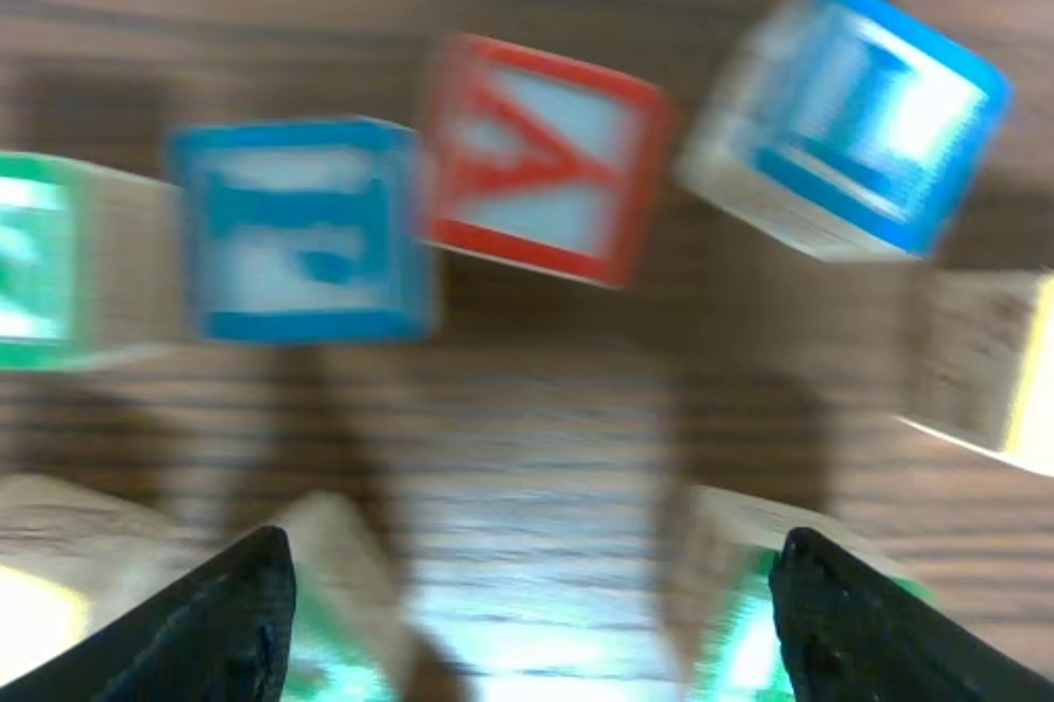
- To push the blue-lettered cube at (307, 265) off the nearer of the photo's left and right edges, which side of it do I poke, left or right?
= right
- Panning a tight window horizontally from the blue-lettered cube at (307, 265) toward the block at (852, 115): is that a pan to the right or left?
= right
